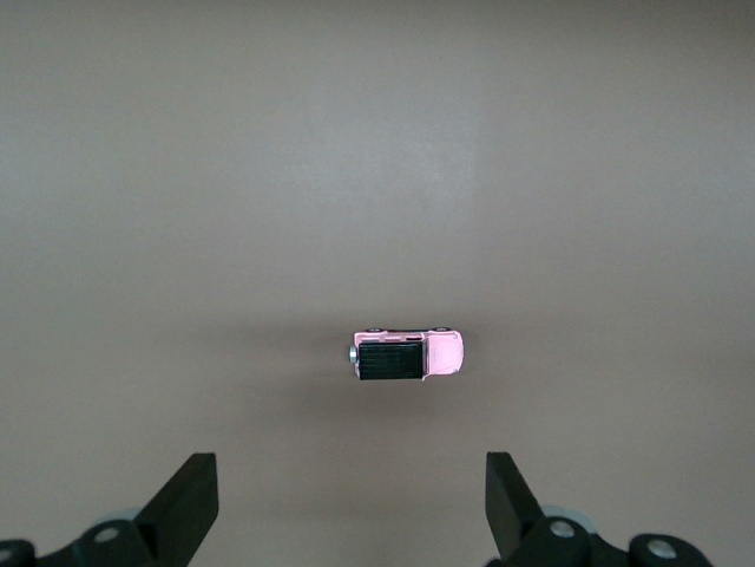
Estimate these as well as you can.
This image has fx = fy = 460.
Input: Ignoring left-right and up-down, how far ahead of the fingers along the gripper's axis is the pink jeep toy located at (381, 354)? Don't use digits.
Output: thirteen inches
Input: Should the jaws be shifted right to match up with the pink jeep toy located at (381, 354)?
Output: yep
